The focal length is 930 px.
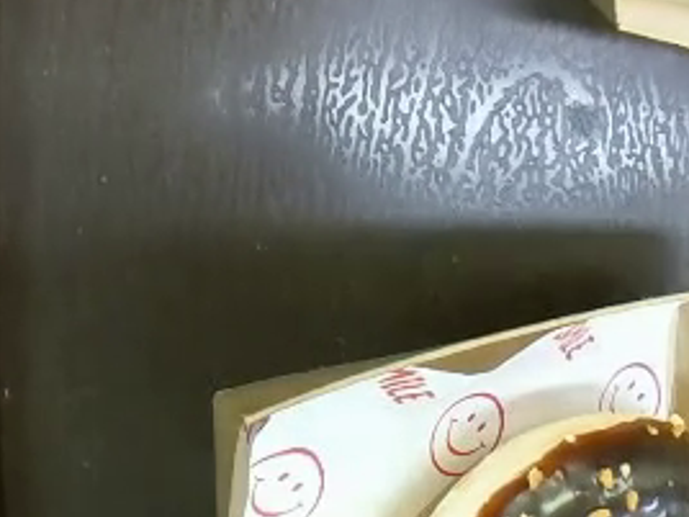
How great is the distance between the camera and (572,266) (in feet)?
0.709

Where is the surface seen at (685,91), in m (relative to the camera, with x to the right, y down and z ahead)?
(0.081, -0.041, 0.211)

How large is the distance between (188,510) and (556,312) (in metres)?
0.100

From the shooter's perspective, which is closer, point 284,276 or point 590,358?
point 590,358

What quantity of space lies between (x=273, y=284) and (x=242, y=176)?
0.025 meters

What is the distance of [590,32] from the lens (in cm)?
20.5

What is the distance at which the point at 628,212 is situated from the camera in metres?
0.215

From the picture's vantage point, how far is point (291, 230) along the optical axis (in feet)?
0.671

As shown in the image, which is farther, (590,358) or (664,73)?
(664,73)

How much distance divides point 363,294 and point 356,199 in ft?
0.071

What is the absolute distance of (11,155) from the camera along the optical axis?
0.191 metres

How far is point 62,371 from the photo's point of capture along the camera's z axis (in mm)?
204

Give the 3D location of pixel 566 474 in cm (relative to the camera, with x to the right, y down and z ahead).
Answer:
(3.8, 3.5, 15.0)

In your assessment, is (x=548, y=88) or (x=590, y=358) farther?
(x=548, y=88)

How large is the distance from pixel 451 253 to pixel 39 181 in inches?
3.64

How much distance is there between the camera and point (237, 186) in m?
0.201

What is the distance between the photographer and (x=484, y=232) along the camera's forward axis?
21.1 cm

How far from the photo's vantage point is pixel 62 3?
18.7 cm

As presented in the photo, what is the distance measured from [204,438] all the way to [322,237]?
0.178 feet

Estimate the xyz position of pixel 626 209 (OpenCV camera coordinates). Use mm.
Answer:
(67, -13, 215)
